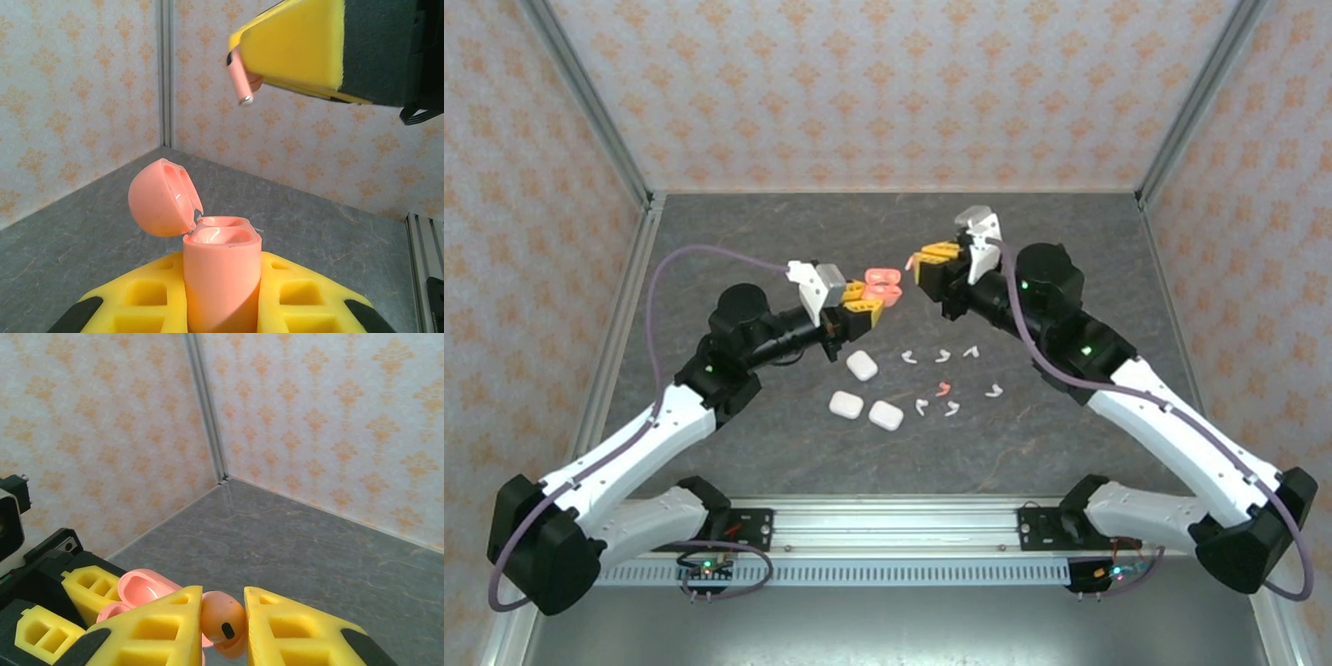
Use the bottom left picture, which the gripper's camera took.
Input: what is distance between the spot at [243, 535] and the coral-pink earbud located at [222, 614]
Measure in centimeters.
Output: Approx. 59.2 centimeters
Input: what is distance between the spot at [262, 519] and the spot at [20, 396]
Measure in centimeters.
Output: Approx. 59.8 centimeters
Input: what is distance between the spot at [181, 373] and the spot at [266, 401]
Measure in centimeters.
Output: Approx. 26.4 centimeters
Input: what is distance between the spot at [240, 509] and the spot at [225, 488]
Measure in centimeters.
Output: Approx. 13.8 centimeters
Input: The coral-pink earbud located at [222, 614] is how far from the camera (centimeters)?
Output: Approx. 8.5 centimeters
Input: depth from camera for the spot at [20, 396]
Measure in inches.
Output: Approx. 21.3 inches
